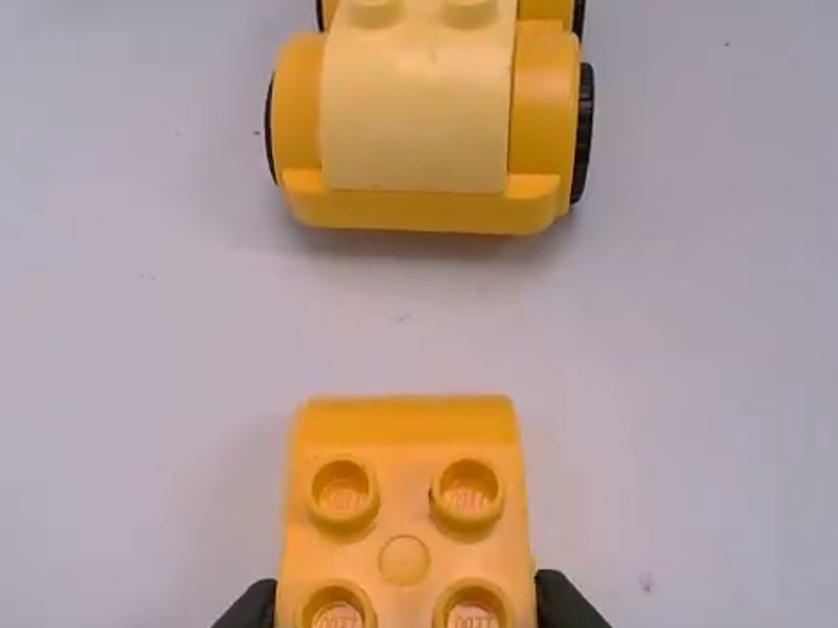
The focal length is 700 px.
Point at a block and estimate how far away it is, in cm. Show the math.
Pixel: (406, 555)
Edge pixels: (278, 589), (532, 589)
Apparent size = 532 − 278 = 254 px
Actual size ≈ 3.2 cm
Depth = focal length × actual size / apparent size = 700 × 3.2 / 254 = 8.8 cm
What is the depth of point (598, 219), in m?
0.14
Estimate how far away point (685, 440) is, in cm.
11.6
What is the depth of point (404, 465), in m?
0.09
